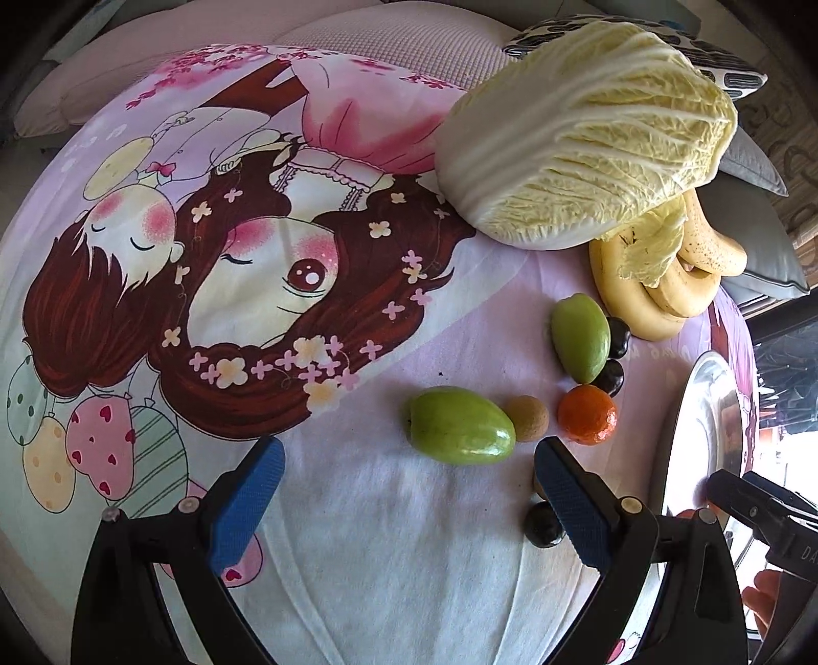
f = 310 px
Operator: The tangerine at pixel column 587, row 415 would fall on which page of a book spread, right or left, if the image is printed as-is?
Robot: right
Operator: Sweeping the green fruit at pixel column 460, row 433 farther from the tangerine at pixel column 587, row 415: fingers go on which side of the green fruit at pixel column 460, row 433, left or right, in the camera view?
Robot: right
